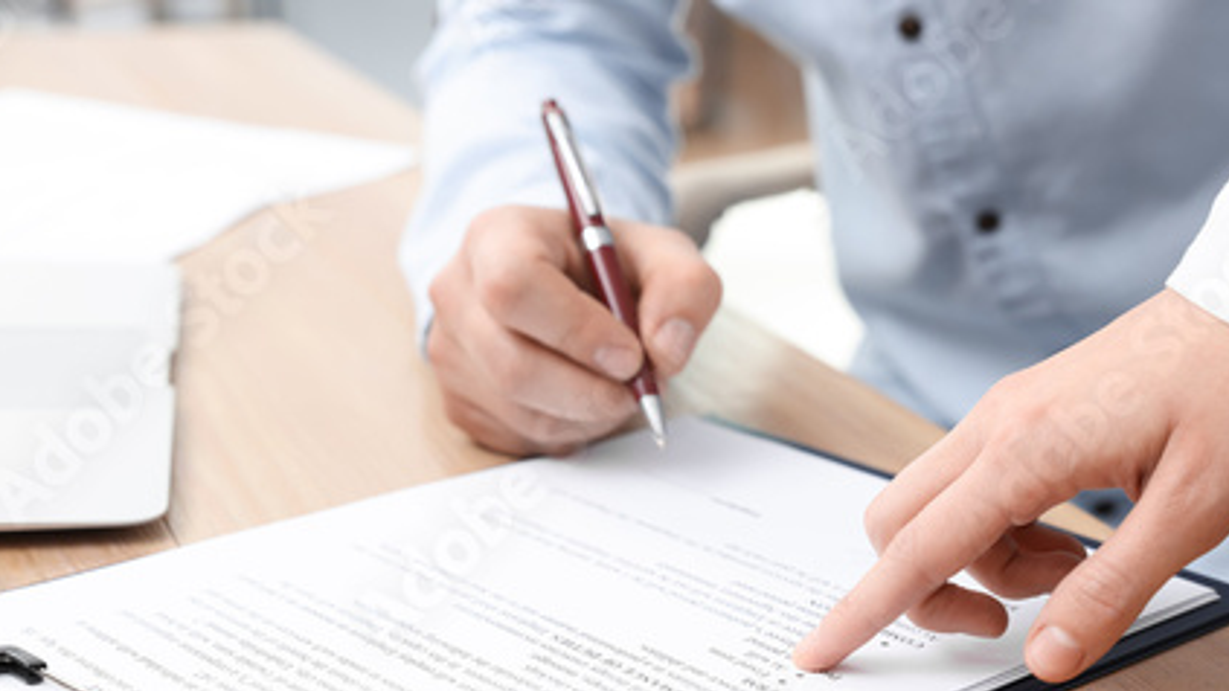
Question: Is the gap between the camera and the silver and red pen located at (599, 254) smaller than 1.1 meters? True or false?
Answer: True

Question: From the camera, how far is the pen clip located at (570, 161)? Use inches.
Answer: 31.1

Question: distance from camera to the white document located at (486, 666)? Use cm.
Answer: 60.3

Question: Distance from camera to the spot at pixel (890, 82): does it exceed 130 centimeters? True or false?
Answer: False

